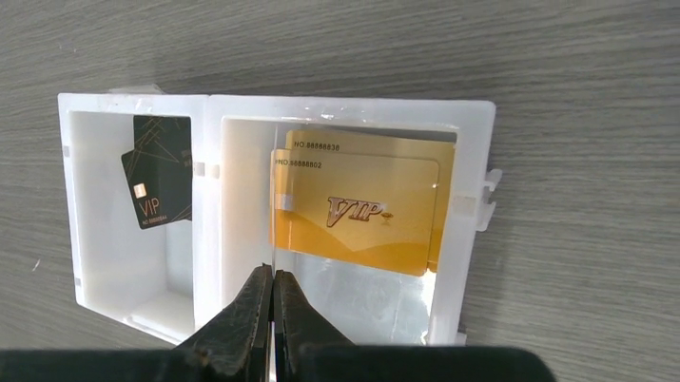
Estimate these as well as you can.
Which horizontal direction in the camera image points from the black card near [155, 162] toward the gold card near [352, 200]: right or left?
Right

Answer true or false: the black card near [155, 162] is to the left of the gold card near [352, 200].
True

